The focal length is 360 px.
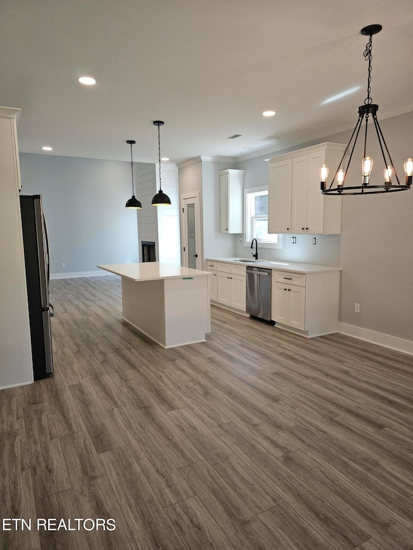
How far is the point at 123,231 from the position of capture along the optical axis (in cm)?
1048

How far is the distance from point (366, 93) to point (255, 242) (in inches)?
122

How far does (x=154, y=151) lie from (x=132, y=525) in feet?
18.1

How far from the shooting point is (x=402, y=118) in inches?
152

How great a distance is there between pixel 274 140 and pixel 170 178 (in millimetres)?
2814

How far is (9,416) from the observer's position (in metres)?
2.71

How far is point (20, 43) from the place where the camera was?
8.21 feet

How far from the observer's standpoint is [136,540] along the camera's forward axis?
1626 millimetres

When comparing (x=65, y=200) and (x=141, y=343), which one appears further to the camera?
(x=65, y=200)

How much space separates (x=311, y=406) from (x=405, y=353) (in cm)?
182

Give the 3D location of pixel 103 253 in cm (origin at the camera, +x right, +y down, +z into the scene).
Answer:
(-296, -61, 1025)

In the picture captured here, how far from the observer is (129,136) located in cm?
501

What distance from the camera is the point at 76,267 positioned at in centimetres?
994

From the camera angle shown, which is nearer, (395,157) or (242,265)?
(395,157)

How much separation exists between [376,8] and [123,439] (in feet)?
10.3

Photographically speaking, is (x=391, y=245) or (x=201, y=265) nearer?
(x=391, y=245)

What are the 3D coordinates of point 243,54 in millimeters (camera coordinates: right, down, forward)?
(278, -1651, 2666)

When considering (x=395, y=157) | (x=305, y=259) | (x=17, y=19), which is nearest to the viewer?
(x=17, y=19)

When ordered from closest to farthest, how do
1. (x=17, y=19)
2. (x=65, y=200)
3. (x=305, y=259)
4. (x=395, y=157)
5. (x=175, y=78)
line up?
(x=17, y=19) → (x=175, y=78) → (x=395, y=157) → (x=305, y=259) → (x=65, y=200)

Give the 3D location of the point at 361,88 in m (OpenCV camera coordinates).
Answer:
(1.43, -1.74, 3.31)

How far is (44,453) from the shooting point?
227 cm

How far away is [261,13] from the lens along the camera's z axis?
7.09ft

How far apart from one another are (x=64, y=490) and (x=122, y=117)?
146 inches
